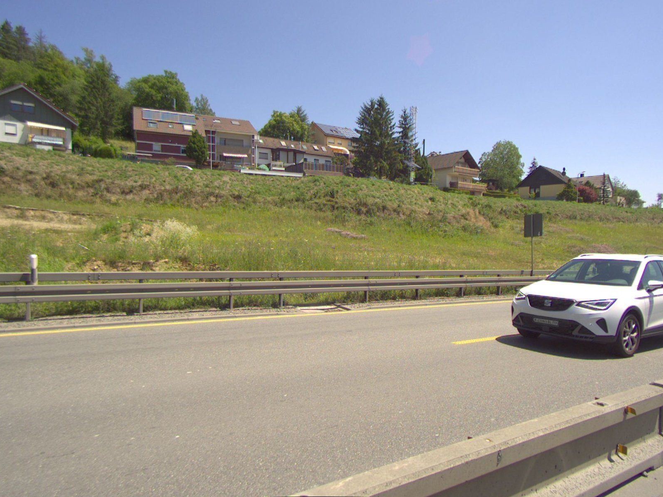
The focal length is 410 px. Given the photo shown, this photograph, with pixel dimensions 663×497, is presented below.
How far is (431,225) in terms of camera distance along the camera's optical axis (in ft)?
132

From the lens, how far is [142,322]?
7585 mm

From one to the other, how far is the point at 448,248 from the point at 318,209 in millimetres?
13255

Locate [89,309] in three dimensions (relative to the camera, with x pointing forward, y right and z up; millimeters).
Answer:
(8274, -4979, -1212)

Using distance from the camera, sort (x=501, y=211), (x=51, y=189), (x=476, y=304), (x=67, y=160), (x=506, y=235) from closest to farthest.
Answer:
(x=476, y=304)
(x=51, y=189)
(x=67, y=160)
(x=506, y=235)
(x=501, y=211)

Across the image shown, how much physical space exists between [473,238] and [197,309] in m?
33.9

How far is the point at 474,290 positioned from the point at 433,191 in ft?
120

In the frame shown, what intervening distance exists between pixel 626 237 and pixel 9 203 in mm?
61418

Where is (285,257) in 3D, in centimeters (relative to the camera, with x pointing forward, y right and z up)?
(1488, -168, -33)

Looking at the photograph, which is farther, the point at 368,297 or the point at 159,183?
the point at 159,183

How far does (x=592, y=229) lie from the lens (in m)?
55.5

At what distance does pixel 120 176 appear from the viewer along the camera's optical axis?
3762 centimetres

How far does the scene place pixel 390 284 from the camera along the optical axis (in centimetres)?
1200

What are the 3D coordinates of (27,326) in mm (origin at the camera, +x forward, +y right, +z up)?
(6901, -5227, -1294)

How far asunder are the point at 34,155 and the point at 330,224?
26.7m

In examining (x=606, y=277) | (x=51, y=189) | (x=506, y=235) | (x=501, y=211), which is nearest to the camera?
(x=606, y=277)

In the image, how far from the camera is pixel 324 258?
53.1 feet

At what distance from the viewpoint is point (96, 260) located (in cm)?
1395

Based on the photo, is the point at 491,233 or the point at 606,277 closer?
the point at 606,277

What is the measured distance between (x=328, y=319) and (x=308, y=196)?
3528 cm

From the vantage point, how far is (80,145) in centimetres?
6056

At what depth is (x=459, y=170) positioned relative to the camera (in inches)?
3093

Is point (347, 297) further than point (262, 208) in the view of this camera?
No
